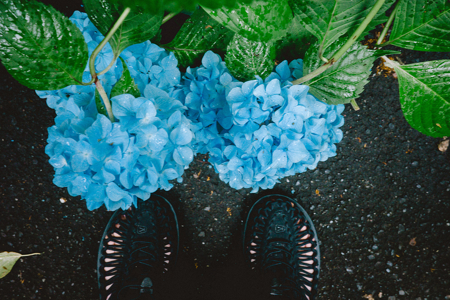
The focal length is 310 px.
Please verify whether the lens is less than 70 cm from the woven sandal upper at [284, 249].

Yes.

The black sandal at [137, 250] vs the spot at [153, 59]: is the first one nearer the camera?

No.

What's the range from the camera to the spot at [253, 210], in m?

0.425 m.

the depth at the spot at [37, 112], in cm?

40.7 cm.

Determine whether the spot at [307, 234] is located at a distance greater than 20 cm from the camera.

Yes.

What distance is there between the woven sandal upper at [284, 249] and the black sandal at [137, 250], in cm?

19.7 cm.

